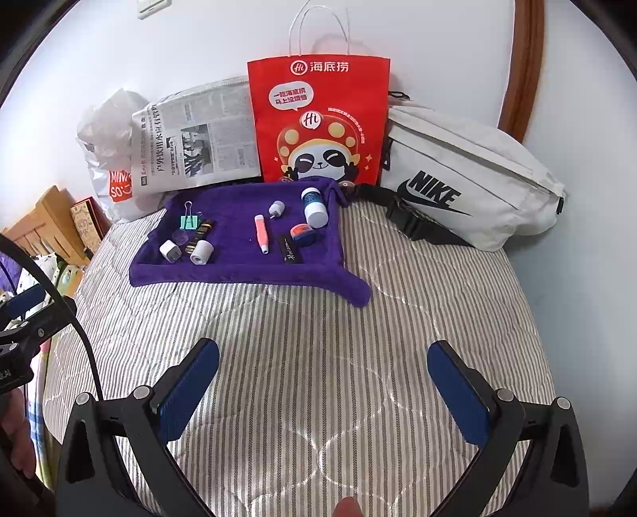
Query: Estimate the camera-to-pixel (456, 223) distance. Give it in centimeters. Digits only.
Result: 37.0
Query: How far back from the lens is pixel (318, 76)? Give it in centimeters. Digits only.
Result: 30.1
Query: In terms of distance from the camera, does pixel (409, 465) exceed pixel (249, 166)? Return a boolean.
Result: False
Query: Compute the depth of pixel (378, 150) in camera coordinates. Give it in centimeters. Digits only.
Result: 39.9
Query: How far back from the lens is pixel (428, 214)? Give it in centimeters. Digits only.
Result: 40.2
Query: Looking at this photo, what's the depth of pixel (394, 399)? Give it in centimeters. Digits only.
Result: 24.0
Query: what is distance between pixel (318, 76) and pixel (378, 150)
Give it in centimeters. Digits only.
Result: 17.2
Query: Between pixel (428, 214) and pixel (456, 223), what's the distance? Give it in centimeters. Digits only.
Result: 5.5
